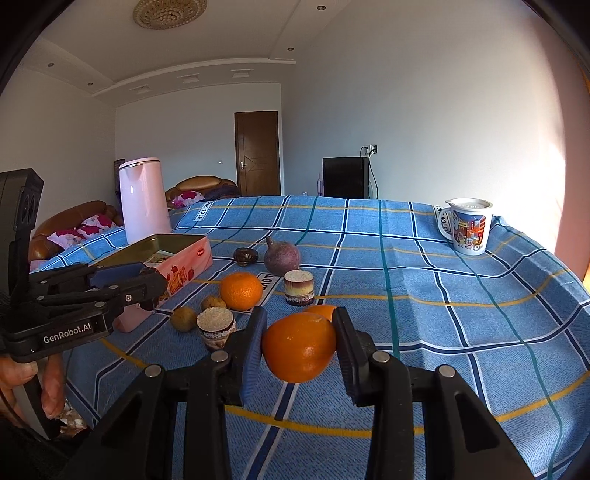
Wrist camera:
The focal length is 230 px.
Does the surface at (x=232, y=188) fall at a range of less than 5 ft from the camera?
No.
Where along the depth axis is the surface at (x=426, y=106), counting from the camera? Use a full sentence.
Looking through the camera, the surface at (x=426, y=106) is about 3.3 ft away.
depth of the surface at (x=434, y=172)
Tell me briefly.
The surface at (x=434, y=172) is at a depth of 3.7 ft.
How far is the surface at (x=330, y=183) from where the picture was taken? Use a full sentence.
From the lens, the surface at (x=330, y=183) is about 7.0 ft away.
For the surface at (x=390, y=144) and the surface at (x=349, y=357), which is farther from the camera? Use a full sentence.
When the surface at (x=390, y=144) and the surface at (x=349, y=357) are compared by camera distance, the farther is the surface at (x=390, y=144).
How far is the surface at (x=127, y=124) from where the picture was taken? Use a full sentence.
The surface at (x=127, y=124) lies at roughly 9.8 ft from the camera.
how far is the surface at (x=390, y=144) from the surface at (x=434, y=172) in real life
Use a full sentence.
The distance of the surface at (x=434, y=172) from the surface at (x=390, y=144) is about 1.6 ft.
